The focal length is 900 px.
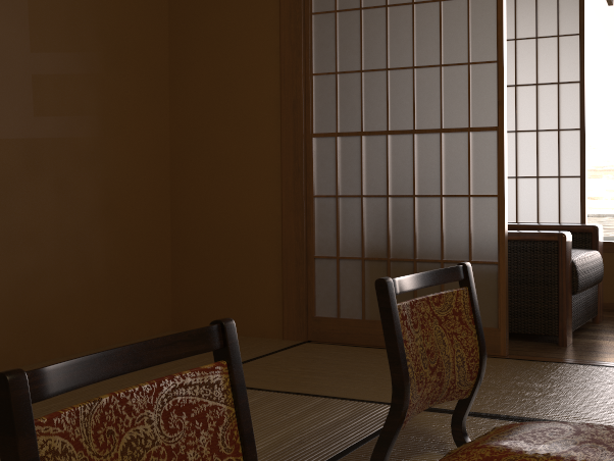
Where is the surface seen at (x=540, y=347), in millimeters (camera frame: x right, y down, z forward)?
(1075, 538, 4153)

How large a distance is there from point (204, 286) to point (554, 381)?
6.43ft

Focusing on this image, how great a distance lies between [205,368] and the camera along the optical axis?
1.43m

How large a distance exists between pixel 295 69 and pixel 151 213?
3.44 ft

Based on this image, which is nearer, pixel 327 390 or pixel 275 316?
pixel 327 390

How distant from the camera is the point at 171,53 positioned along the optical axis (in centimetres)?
473

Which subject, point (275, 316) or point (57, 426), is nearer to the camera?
point (57, 426)

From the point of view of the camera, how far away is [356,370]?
3.72 meters

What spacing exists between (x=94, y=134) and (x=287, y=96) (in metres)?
0.93

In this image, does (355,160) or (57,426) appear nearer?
(57,426)

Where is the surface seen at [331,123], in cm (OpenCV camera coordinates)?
(23, -98, 824)

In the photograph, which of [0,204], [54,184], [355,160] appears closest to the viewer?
[0,204]

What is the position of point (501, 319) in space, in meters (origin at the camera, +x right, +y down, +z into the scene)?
(0.85, 0.39, 3.95)

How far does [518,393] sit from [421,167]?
4.59 meters

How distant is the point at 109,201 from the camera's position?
4.37 metres

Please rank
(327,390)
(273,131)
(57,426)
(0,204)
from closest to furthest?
(57,426)
(327,390)
(0,204)
(273,131)

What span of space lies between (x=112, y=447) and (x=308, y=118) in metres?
3.24

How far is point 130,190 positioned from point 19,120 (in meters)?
0.76

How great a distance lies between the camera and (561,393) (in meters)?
3.25

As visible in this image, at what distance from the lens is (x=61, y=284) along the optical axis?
13.5 ft

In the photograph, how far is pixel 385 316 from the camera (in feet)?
6.84

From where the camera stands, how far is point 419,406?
7.30ft

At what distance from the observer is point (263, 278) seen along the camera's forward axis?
4.52 metres
